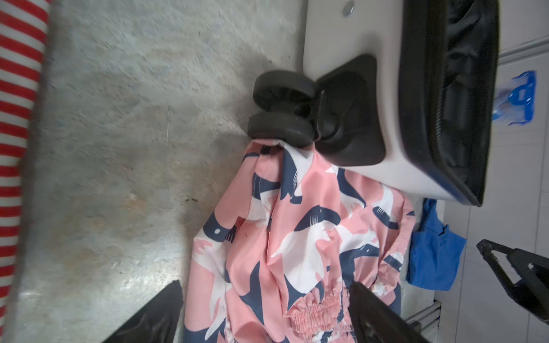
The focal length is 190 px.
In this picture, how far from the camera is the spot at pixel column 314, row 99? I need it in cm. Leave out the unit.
14.5
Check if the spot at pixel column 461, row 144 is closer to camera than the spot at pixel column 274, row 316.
nope
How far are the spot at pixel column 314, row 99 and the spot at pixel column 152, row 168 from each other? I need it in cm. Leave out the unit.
12.7
